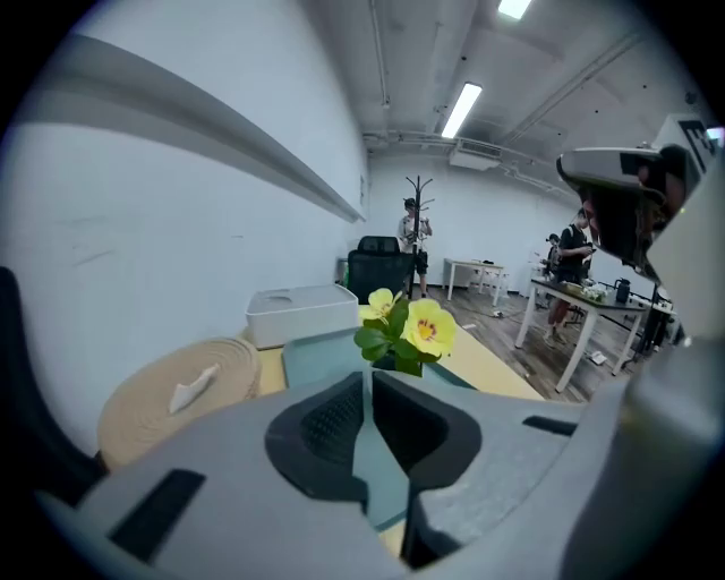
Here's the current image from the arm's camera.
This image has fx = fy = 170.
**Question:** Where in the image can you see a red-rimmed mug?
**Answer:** No red-rimmed mug visible.

**Question:** Find any tray and give the pixel.
**Answer:** (318, 357)

**Question:** For this image, determine the depth of pixel (316, 170). (in cm) Roughly is fine. Say it as you would aloud.
**Answer:** One hundred sixteen centimetres.

**Question:** How far off is pixel (436, 138) from whoever took this picture? (in cm) Roughly is fine. Say it as you would aloud.
**Answer:** Two hundred sixty-one centimetres.

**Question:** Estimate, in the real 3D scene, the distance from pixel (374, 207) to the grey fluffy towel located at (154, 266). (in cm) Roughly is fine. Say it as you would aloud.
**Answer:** Not visible.

